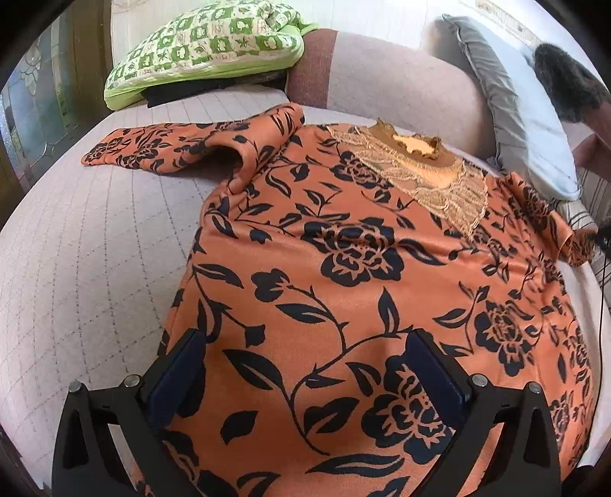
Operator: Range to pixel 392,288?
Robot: 15.2 cm.
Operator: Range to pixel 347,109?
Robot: 44.0 cm.
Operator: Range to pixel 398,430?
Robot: 9.6 cm.
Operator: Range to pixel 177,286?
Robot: 14.0 cm.
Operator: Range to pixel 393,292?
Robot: 15.0 cm.
